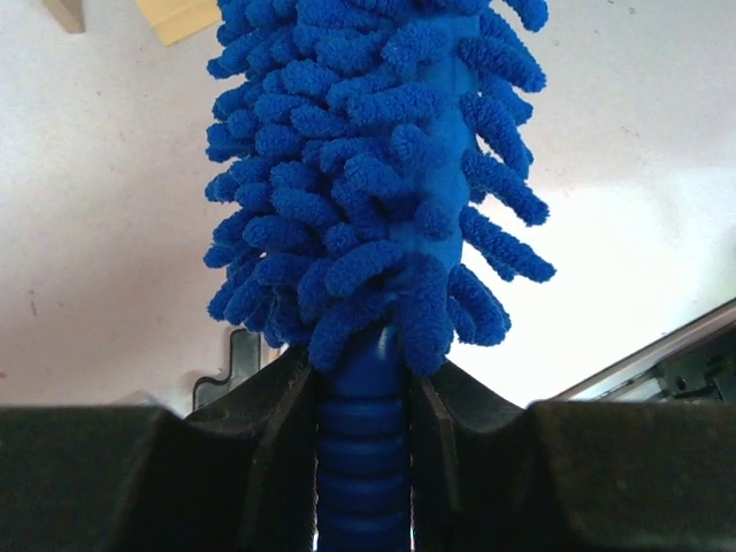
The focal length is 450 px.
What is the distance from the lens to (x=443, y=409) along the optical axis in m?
0.08

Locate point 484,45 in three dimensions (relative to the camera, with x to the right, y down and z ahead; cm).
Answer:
(2.8, -5.5, 10.7)

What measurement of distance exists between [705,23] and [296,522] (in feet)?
1.64

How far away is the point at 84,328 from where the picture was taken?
30.3 centimetres

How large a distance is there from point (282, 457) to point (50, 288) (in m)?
0.31

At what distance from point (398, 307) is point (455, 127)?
4.5 cm

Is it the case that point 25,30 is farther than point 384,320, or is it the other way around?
point 25,30

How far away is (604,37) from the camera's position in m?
0.37

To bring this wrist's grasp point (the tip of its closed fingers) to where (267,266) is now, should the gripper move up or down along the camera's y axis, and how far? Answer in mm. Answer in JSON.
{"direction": "up", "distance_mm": 20}

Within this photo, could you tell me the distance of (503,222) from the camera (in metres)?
0.34

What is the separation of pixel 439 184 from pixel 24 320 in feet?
1.04

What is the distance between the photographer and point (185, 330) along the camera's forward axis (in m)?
0.31

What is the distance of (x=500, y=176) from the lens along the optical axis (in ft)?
0.36

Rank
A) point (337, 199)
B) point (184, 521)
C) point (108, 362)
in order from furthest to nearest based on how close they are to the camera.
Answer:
point (108, 362)
point (337, 199)
point (184, 521)

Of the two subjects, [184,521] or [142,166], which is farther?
[142,166]

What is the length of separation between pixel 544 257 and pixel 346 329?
0.924 feet

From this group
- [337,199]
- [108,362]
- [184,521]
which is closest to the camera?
[184,521]

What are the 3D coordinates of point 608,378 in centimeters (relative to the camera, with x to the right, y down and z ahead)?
(18.4, 7.9, 34.3)

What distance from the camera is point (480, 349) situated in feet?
1.09

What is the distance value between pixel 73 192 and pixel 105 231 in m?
0.04

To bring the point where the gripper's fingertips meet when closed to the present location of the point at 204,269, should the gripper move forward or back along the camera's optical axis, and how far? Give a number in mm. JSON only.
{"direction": "forward", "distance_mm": 166}

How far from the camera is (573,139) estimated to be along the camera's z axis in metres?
0.36

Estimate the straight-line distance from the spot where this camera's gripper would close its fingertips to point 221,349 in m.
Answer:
0.19

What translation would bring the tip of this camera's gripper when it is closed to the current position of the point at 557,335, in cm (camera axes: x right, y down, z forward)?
(14.5, 2.7, 19.2)

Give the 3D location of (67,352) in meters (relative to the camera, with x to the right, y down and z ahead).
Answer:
(-0.202, 0.052, 0.300)

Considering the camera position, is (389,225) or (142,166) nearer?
(389,225)

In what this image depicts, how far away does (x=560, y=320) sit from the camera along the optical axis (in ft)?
1.12
